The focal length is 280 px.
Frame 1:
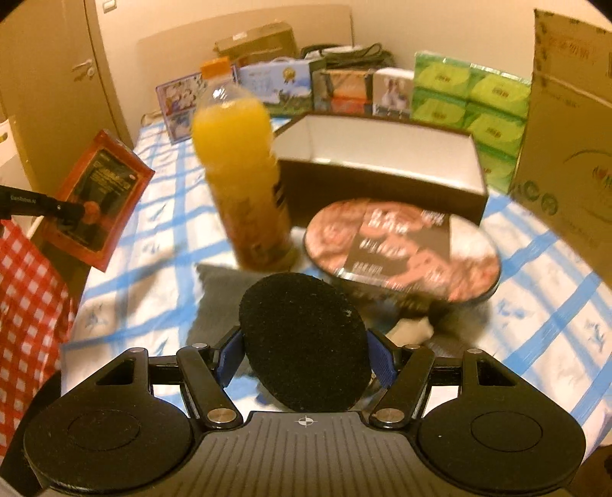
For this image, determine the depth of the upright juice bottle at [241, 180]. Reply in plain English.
Around 28.4 cm.
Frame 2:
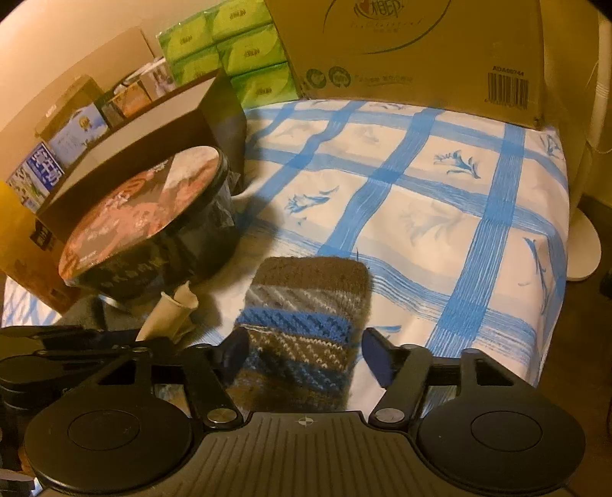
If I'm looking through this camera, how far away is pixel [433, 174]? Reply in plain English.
25.6 cm, roughly.
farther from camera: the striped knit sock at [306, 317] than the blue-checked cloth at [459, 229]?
no
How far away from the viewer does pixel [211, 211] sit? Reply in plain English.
I'd say 21.4 cm.
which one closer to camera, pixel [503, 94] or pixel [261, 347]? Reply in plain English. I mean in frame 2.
Pixel [261, 347] is closer.
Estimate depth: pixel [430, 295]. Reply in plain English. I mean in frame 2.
Depth: 18.6 cm.
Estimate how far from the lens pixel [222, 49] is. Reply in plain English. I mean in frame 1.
Roughly 114.6 cm from the viewpoint.
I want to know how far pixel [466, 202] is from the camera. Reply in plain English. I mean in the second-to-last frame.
Roughly 29.5 cm.
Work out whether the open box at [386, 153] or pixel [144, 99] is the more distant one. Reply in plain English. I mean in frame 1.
Pixel [144, 99] sits farther back.
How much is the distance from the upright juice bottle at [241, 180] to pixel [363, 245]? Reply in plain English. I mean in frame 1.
roughly 14.2 cm
